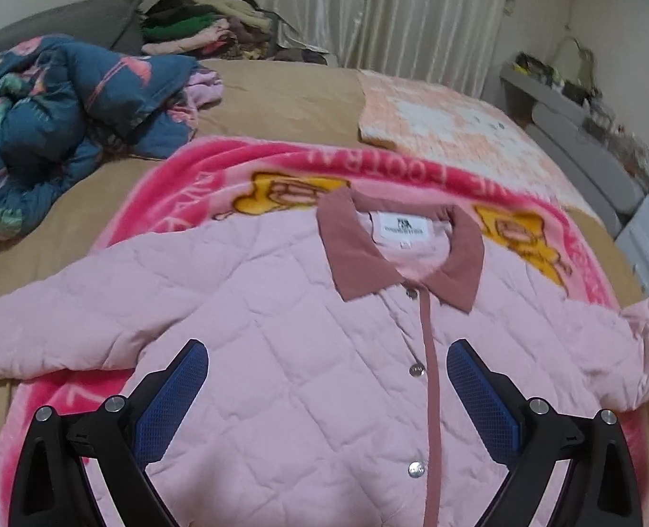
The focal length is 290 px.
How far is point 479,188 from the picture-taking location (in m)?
0.497

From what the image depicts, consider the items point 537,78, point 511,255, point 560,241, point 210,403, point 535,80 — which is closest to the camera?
point 210,403

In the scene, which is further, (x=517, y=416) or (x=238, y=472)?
(x=238, y=472)

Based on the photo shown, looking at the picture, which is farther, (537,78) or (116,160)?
(537,78)

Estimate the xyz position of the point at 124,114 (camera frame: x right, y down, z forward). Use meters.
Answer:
(-0.442, -0.329, 0.473)

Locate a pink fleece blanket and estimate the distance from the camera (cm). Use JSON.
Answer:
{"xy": [182, 175], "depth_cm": 45.9}

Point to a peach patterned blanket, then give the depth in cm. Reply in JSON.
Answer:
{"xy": [444, 113], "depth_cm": 91.0}

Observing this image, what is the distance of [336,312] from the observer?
0.303m

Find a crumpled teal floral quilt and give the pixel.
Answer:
(40, 117)

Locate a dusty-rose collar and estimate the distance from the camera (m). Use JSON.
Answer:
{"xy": [354, 255], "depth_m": 0.343}

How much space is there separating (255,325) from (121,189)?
1.439 ft

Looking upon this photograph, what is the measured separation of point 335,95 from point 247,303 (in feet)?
2.863

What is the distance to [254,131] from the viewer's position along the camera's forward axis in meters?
0.645

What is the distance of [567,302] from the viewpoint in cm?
32.5

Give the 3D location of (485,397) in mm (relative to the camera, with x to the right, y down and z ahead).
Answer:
(51, 42, 75)

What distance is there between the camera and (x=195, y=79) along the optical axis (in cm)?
66.9

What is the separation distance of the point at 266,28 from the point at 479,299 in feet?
7.469

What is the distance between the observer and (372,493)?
182 mm

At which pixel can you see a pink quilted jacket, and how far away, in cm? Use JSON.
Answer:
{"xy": [288, 341], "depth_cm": 27.4}

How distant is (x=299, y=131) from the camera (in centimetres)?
65.5

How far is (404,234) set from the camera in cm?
39.3

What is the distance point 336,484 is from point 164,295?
0.799ft
